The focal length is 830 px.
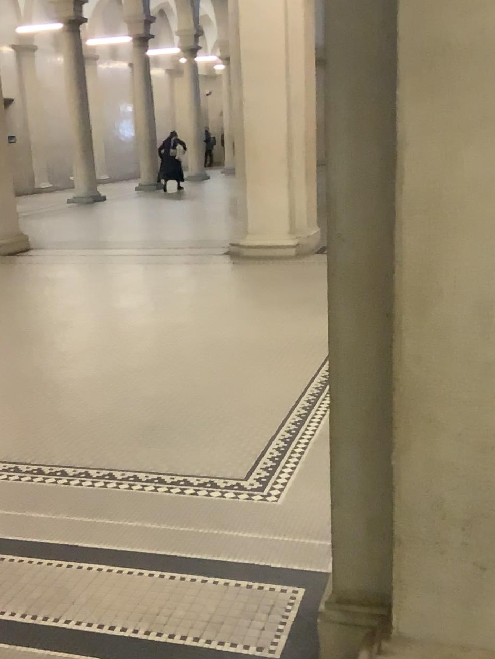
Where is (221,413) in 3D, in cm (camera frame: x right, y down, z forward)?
(-14, 46, 452)

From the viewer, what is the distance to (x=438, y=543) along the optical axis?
1937 mm

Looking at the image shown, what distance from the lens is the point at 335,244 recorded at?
2063 millimetres

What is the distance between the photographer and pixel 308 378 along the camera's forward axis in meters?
4.95

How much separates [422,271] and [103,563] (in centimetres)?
179

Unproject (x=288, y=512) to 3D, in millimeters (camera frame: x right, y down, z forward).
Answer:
(167, 744, 3371)

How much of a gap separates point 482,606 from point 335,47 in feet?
4.46

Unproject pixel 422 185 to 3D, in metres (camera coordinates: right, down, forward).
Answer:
(0.36, -0.30, 1.75)

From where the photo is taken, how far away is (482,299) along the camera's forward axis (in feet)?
5.85

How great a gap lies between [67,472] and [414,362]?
236 centimetres

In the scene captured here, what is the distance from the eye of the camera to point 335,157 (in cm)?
204

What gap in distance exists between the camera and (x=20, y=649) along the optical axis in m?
2.48

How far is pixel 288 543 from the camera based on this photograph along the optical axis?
122 inches

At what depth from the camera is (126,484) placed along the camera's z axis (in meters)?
3.67

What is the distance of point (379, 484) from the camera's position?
2135mm

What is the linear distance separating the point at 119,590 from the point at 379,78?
6.14 ft

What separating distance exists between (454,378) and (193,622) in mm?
1291
